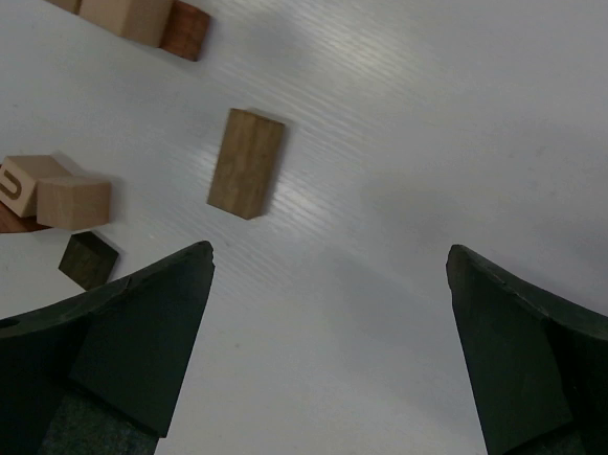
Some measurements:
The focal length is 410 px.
[request] Someone faces the lens and wants the light tan block at (22,172). Starting from the dark brown block at (186,26), which way should they reach, their right or left?
[reply] right
[request] If a robot that mixes up left and right were told to grab the one on the right in this view, which of the dark brown block at (186,26) or the light tan block at (22,172) would it grab?
[reply] the light tan block
